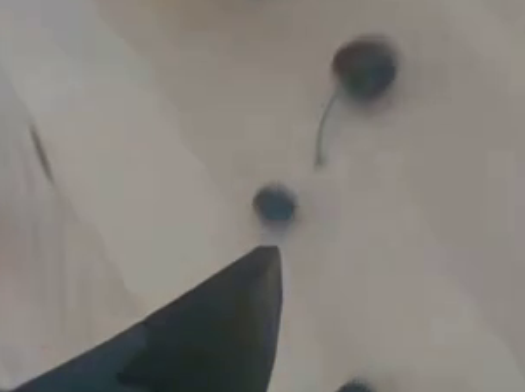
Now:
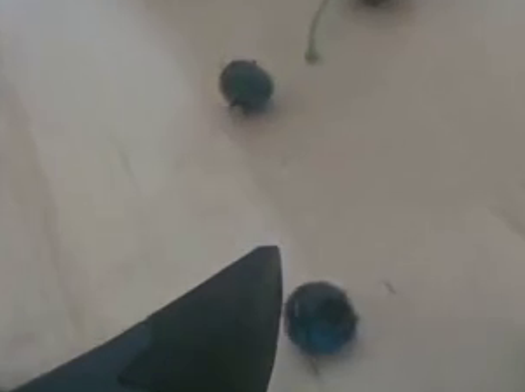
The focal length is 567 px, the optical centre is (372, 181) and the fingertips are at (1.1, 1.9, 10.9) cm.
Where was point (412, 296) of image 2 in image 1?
[433, 376]
